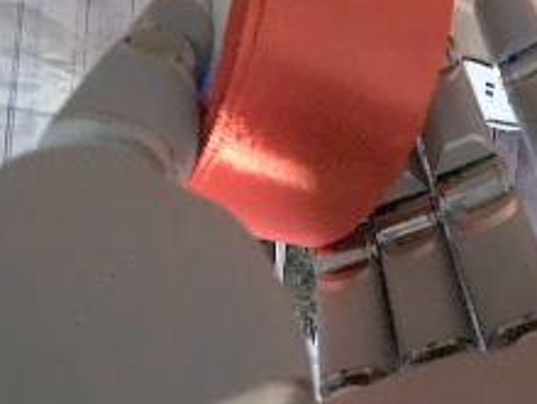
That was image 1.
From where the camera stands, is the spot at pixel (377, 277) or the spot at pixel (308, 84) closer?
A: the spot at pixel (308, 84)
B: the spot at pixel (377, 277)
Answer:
A
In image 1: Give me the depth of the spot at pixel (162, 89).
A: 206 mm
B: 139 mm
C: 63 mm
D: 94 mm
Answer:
D
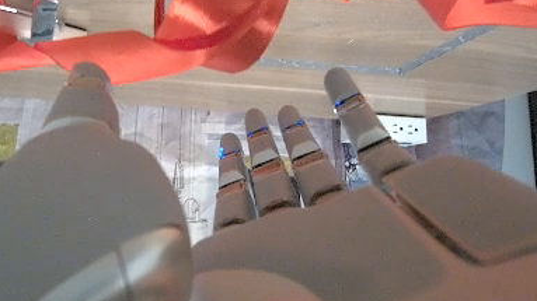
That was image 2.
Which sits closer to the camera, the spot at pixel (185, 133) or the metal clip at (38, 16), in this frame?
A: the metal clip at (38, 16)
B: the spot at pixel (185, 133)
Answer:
A
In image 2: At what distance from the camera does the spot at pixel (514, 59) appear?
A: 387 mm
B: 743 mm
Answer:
A
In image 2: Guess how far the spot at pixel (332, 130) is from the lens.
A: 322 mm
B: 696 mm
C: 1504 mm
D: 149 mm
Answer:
B
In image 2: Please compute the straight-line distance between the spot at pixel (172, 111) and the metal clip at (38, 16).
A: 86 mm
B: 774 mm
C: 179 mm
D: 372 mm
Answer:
D
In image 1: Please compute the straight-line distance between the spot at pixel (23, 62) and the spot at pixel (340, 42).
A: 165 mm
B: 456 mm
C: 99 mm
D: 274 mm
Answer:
B
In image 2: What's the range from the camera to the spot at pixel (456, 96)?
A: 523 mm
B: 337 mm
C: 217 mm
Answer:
A
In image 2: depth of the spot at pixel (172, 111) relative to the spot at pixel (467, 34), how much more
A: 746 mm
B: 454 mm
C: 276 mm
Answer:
C
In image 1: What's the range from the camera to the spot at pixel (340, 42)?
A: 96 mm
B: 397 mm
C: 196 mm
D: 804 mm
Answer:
A
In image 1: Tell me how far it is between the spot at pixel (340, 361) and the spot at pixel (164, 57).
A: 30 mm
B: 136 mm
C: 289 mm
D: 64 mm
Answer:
D
